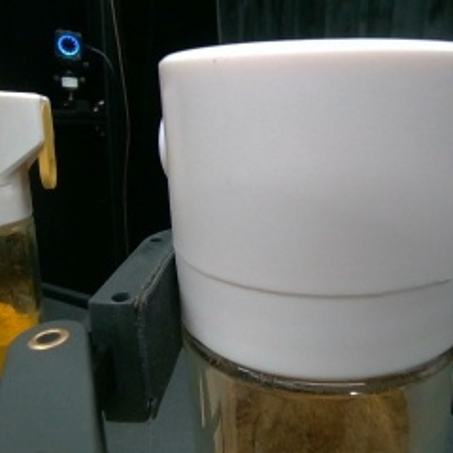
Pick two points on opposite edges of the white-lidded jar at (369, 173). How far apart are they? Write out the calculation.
Real size ~ 5.0 cm
Endpoints: (369, 40), (369, 376)
Size in pixels = 376 - 40 = 336 px
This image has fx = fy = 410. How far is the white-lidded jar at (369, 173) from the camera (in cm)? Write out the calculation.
Depth = focal length * real size / size in pixels = 410 * 5.0 / 336 = 6.1 cm
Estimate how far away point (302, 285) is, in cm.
6.1
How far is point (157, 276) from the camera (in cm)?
7.6
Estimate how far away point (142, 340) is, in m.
0.068
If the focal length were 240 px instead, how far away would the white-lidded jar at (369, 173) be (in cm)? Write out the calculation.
Depth = focal length * real size / size in pixels = 240 * 5.0 / 336 = 3.6 cm
